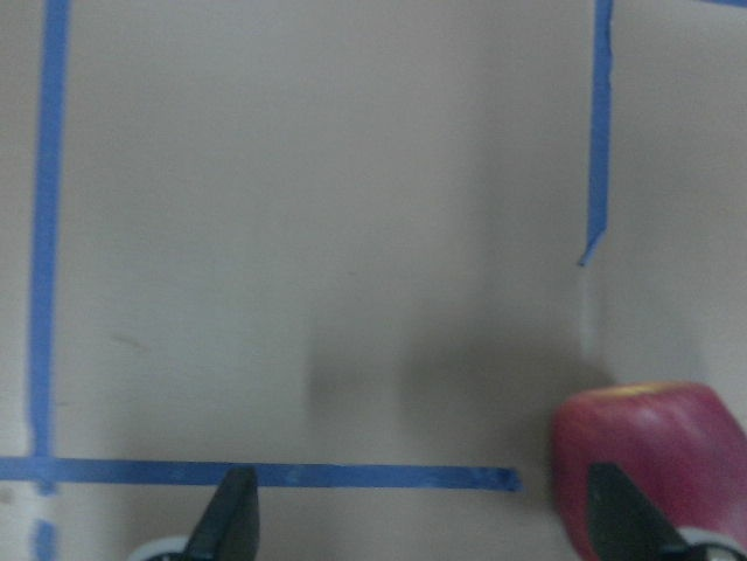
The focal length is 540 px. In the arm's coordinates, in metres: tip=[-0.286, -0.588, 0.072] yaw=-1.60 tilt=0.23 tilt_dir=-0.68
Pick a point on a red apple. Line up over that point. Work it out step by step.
Red apple: pixel (670, 433)
Spot straight below the gripper: (381, 424)
Gap right in the image ≈ 0.101 m
Gap up in the image ≈ 0.002 m
Image right, in the arm's axes = (cos(yaw), sin(yaw)) = (cos(-1.60), sin(-1.60)) = (-0.029, -1.000)
Image up, in the arm's axes = (-sin(yaw), cos(yaw)) = (1.000, -0.029)
Move = gap right × image right + gap up × image up = 0.101 × (-0.029, -1.000) + 0.002 × (1.000, -0.029) = (-0.001, -0.101) m
Target = tip + move = (-0.286, -0.588) + (-0.001, -0.101) = (-0.287, -0.689) m
Distance to move = √((-0.001)² + (-0.101)²) = 0.101 m
Lined up to begin with (within 0.02 m)? 0.101 ≥ 0.02, so no
